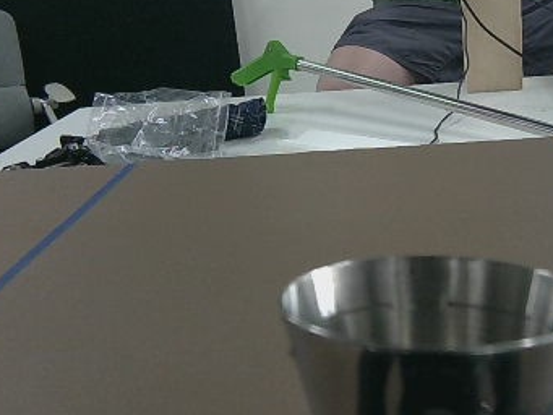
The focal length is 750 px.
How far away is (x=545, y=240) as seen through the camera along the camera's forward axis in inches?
18.06

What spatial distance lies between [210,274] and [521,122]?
579 mm

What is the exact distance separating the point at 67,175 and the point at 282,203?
240mm

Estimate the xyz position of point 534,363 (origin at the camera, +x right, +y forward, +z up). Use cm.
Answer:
(5.8, 16.6, -3.5)

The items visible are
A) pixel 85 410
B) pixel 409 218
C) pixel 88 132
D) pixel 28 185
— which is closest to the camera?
pixel 85 410

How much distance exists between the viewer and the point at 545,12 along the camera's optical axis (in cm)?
146.1

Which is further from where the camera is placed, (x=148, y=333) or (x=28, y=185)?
(x=28, y=185)

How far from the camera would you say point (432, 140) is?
1.021 metres

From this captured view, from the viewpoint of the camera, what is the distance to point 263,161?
0.685 metres

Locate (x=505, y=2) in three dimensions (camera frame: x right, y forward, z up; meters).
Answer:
(0.368, 1.172, 0.332)

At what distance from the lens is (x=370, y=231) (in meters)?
0.509

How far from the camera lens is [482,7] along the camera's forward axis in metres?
1.180

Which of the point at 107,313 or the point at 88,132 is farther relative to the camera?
the point at 88,132

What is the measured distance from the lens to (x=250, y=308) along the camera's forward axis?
432mm

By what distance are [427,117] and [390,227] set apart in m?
0.646

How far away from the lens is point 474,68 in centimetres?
121.7

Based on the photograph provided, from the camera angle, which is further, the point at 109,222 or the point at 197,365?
the point at 109,222

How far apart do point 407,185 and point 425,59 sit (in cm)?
93.8

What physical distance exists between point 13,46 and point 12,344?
217.6 centimetres

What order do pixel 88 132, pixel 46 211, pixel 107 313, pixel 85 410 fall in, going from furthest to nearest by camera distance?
pixel 88 132
pixel 46 211
pixel 107 313
pixel 85 410

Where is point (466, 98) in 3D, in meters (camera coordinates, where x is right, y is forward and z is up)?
(0.313, 1.215, 0.181)

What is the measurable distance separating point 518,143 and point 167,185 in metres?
0.304

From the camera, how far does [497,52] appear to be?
1.197m
